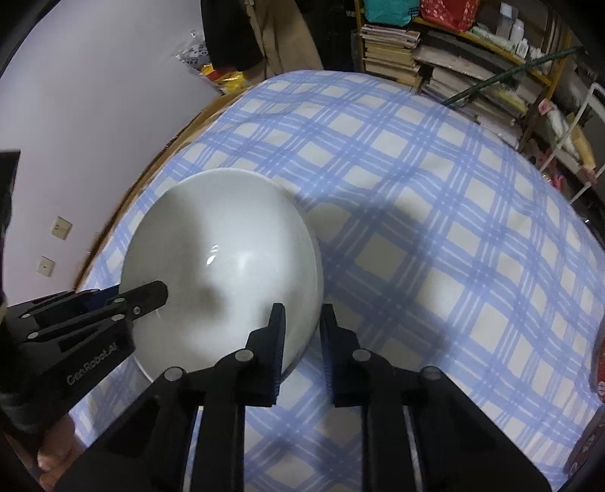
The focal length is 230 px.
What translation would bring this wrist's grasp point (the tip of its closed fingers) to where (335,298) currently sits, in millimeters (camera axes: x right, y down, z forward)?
(22, -5, 24)

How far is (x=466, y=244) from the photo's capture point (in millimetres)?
150

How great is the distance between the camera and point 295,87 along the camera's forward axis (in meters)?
0.268

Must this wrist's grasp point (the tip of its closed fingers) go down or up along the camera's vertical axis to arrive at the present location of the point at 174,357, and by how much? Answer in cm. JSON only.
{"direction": "down", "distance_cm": 3.4}

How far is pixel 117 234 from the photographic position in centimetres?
24.0

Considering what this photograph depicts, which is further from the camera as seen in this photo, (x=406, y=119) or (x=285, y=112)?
(x=285, y=112)

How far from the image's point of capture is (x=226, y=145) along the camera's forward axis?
23.8 centimetres

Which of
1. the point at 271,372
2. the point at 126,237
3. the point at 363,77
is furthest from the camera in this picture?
the point at 363,77

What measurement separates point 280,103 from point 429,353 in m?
0.306

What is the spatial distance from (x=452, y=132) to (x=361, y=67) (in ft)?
2.418

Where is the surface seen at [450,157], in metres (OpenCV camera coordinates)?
(0.143, -0.090, 0.178)

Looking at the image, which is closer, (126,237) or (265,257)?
(265,257)

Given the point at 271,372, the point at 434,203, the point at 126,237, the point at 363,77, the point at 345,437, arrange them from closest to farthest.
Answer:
the point at 271,372 → the point at 345,437 → the point at 434,203 → the point at 126,237 → the point at 363,77

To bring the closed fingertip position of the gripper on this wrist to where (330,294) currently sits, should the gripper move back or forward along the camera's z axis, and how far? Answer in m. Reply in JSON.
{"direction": "forward", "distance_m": 0.026}

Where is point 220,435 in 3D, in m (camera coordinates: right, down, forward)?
(-0.021, 0.047, 0.043)

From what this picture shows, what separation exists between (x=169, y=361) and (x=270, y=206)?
121 millimetres

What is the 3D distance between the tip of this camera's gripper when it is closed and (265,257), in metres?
0.052

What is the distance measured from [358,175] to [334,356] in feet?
0.503

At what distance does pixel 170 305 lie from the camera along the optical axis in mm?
152

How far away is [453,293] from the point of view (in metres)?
0.136

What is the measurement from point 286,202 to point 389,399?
0.101m

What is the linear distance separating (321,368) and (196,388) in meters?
0.097

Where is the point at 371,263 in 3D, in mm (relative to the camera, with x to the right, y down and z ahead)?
(48, 8, 157)

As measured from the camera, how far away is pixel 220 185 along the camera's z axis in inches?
5.50

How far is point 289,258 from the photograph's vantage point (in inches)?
5.91

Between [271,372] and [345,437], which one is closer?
[271,372]

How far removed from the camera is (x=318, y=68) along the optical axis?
0.663 m
